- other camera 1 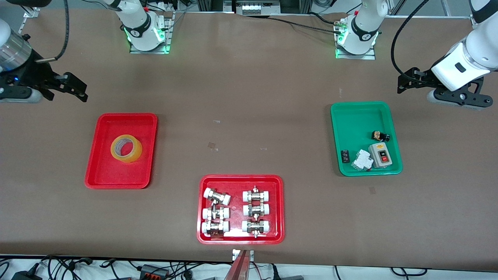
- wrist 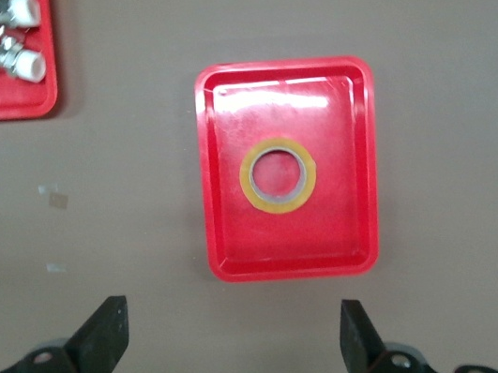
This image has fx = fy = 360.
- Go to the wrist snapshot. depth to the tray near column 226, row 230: 591 mm.
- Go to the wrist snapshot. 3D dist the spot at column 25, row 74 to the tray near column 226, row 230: 378 mm.
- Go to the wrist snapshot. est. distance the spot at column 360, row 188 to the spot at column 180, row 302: 348 mm.
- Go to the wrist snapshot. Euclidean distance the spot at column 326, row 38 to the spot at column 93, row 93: 372 mm.
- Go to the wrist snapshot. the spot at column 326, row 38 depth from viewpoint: 547 mm.
